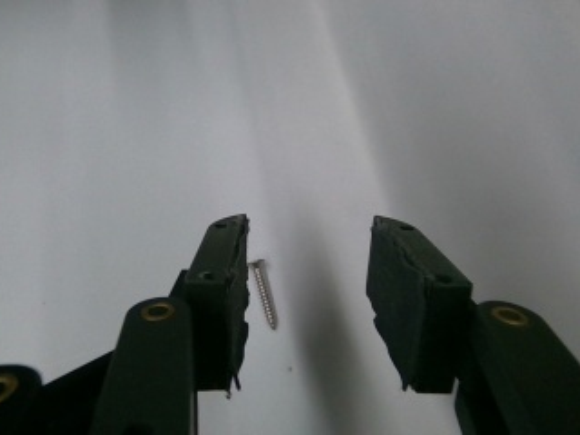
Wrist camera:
Q: Roughly how far is the small screw @ <265, 294> from the point at <415, 296> in the actual scene? Measure in inches.
A: 3.1
Q: Between the point at <46, 193> and the point at <316, 149>, what's the distance? Measure in inches.
A: 4.7
Q: Report the point-to-point distance between the point at <521, 40> and the point at <321, 49>. Measure in inches.
A: 3.3
Q: What is the Euclidean distance between the point at <292, 42> and the point at <107, 289>? Measure in inches.
A: 5.3
Q: At what distance from the camera does the small screw @ <265, 294> appear? Measure in inches.
A: 5.7
Q: Work out how far the point at <107, 289> is from the camera's viewpoint. Measure in inches.
A: 5.9
Q: please estimate depth for the point at <292, 42>
Measure in inches.
A: 7.2
